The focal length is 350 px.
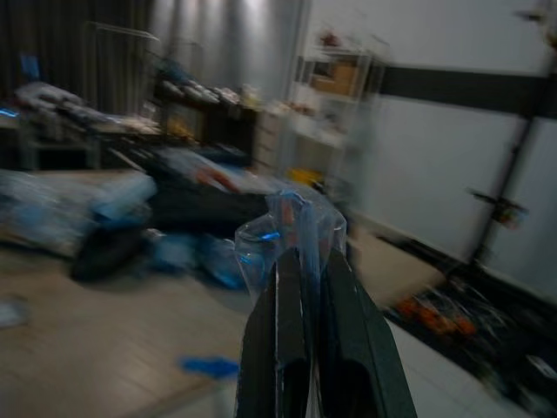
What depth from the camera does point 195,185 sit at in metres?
0.585

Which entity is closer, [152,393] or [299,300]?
[299,300]

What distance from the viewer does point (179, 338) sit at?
352mm

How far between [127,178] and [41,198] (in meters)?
0.126

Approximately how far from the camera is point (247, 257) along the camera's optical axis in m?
0.135

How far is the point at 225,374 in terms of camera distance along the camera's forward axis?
1.036ft

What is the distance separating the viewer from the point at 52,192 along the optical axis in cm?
47.9

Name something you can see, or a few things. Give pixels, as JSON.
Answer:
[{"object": "clear plastic wrapper", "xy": [291, 231]}]

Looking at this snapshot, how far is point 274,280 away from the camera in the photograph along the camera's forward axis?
88 millimetres

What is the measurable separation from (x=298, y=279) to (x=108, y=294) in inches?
15.15

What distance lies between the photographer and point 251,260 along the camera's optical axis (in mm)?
133

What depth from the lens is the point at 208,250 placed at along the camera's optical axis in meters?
0.462

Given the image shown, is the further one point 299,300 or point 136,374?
point 136,374

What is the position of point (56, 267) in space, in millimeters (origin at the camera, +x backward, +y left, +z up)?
(-433, 272, -78)

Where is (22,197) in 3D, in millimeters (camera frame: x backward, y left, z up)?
(-463, 335, 10)

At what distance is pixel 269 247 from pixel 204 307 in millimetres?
308

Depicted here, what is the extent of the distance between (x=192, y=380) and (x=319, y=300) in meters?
0.264
